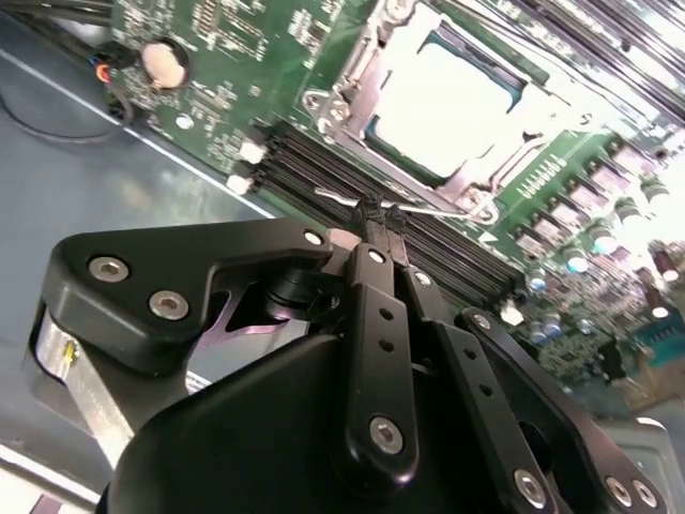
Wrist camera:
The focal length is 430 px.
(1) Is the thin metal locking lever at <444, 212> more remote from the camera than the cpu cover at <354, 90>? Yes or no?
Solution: Yes.
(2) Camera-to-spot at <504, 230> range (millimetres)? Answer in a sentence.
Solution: The spot at <504, 230> lies at roughly 199 mm from the camera.
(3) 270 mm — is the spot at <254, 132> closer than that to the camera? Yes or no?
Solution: Yes.
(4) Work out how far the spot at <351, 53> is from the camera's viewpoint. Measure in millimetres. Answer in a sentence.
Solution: The spot at <351, 53> has a depth from the camera of 165 mm.
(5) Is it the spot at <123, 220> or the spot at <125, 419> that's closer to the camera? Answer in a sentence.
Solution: Between the spot at <123, 220> and the spot at <125, 419>, the one that comes first in depth is the spot at <125, 419>.
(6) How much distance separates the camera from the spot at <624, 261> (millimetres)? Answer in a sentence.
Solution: The spot at <624, 261> lies at roughly 191 mm from the camera.
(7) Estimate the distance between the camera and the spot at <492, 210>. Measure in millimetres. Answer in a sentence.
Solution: From the lens, the spot at <492, 210> is about 194 mm away.
